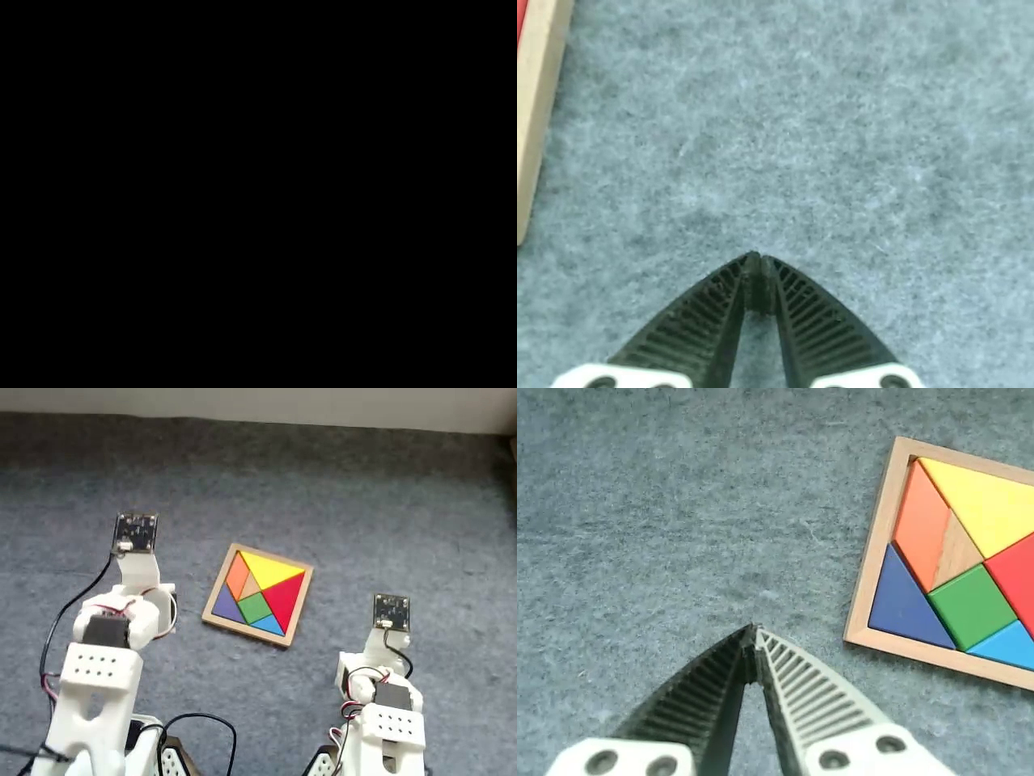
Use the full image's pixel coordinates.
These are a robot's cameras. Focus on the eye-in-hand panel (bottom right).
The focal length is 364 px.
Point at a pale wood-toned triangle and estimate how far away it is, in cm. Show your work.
Position in the image: (957, 549)
Edge pixels: (942, 549), (982, 559)
Apparent size = √((982 − 942)² + (559 − 549)²) = 41 px
Actual size ≈ 2.2 cm
Distance = focal length × actual size / apparent size = 364 × 2.2 / 41 = 19.5 cm
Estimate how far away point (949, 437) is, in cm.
21.8
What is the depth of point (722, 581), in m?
0.20
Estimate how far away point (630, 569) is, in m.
0.20
